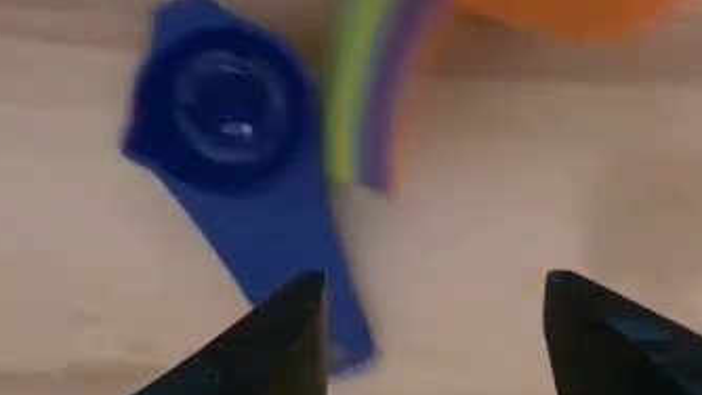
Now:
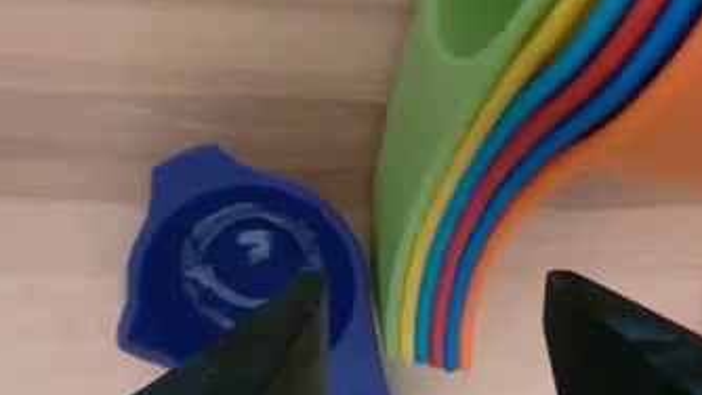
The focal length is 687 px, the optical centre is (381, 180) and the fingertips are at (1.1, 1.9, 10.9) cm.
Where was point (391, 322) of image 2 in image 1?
[333, 147]
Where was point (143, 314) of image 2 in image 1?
[142, 131]
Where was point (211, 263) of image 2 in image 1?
[195, 81]
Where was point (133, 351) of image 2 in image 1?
[133, 158]
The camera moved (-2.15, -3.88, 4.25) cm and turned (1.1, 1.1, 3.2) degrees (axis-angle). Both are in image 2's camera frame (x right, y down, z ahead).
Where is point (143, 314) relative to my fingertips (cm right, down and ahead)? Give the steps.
In image 1: (142, 131)
Lens distortion: small
With the camera's turn undone = (142, 131) rotated by (-1.1, -1.1, -3.2) degrees = (125, 158)
Disparity in y = 158 − 314 = -156 px
Pixels from centre = 158 − 180 = -22 px
Depth = (focal length × move down − pixels from centre × move ahead) ÷ disparity = (687 × (-3.88) − (-22) × 4.25) ÷ (-156) = (-2665.56 − (-93.5)) ÷ (-156) = -2572.06 ÷ (-156) = 16.5 cm
Right of the camera = (x − centre x) × depth ÷ focal length = (143 − 381) × 16.5 ÷ 687 = -5.7 cm
Down from the camera = (y − centre y) × depth ÷ focal length = (314 − 180) × 16.5 ÷ 687 = 3.2 cm
Offset = (right, down, depth) − fingertips = (-5.7, 3.2, 16.5) − (1.1, 1.9, 10.9) = (-6.8, 1.3, 5.6) cm
If I closed now, would that point be between the fingertips? no
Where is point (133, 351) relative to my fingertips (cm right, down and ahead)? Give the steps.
In image 1: (133, 158)
Lens distortion: small
With the camera's turn undone = (133, 158) rotated by (-1.1, -1.1, -3.2) degrees = (118, 185)
Disparity in y = 185 − 351 = -166 px
Pixels from centre = 185 − 180 = 5 px
Depth = (focal length × move down − pixels from centre × move ahead) ÷ disparity = (687 × (-3.88) − 5 × 4.25) ÷ (-166) = (-2665.56 − 21.25) ÷ (-166) = -2686.81 ÷ (-166) = 16.2 cm
Right of the camera = (x − centre x) × depth ÷ focal length = (133 − 381) × 16.2 ÷ 687 = -5.8 cm
Down from the camera = (y − centre y) × depth ÷ focal length = (351 − 180) × 16.2 ÷ 687 = 4.0 cm
Offset = (right, down, depth) − fingertips = (-5.8, 4.0, 16.2) − (1.1, 1.9, 10.9) = (-6.9, 2.1, 5.3) cm
If I closed now, would that point be between the fingertips? no
